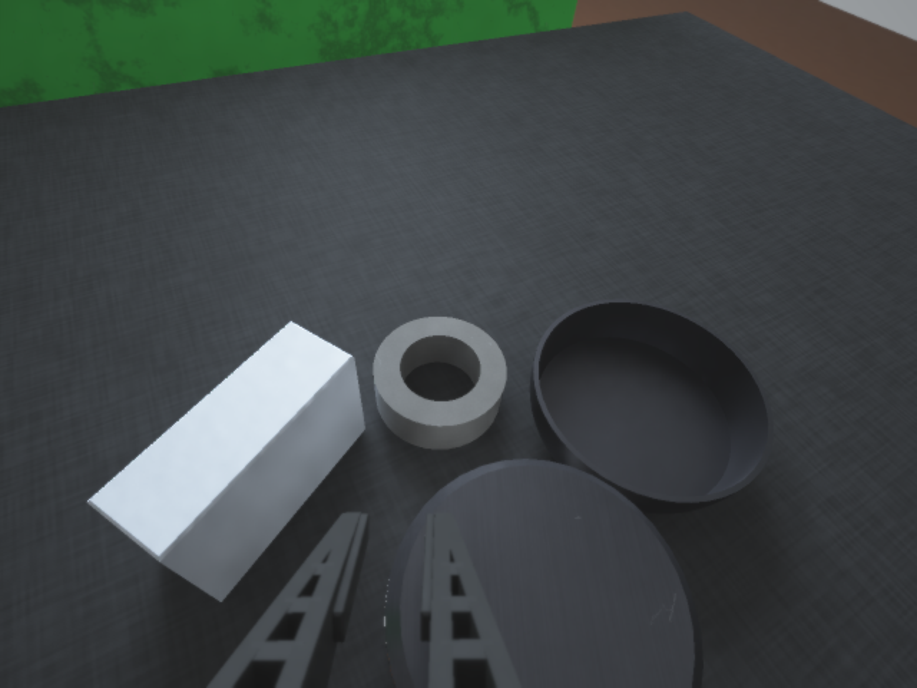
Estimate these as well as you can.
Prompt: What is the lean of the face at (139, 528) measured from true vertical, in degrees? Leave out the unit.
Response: 89

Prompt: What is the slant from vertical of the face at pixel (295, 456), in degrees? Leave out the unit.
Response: 0

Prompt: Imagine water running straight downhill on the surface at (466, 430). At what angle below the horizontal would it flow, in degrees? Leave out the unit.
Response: 90

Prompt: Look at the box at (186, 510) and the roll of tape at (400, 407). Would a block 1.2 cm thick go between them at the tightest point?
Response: no

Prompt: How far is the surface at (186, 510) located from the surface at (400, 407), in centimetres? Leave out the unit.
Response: 7.6

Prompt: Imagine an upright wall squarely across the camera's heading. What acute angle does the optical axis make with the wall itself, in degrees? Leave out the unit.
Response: 38

